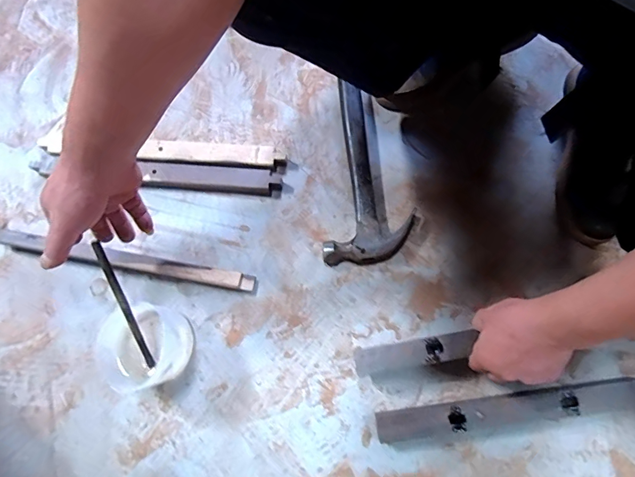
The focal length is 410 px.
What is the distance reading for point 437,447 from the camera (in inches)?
20.06

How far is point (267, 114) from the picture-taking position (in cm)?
62.5

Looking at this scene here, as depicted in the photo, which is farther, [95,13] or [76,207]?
[76,207]

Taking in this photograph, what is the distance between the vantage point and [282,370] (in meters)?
0.541

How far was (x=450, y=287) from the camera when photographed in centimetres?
55.2

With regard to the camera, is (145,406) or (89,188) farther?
(145,406)

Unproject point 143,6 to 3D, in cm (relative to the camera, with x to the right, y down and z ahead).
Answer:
(-10.9, -14.5, 25.3)

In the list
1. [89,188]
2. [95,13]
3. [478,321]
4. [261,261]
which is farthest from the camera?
[261,261]

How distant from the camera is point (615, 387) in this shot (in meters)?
0.498

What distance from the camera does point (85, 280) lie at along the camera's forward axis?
574mm

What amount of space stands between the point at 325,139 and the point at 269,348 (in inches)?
12.17

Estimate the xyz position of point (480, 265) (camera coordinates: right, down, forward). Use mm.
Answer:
(225, 37, 557)

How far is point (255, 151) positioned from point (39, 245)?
0.317 m

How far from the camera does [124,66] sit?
28.6 cm

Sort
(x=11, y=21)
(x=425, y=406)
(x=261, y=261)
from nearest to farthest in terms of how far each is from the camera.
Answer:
(x=425, y=406) → (x=261, y=261) → (x=11, y=21)

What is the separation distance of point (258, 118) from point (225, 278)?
0.826 feet

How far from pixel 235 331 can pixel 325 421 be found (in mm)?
162

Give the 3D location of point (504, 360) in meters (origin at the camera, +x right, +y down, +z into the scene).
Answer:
(0.189, 0.123, 0.411)

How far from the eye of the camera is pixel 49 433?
536 mm

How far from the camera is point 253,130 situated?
2.025 ft

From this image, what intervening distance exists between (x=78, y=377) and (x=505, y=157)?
666mm

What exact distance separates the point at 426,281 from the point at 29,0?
2.607 ft

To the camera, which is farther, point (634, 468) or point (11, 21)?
point (11, 21)
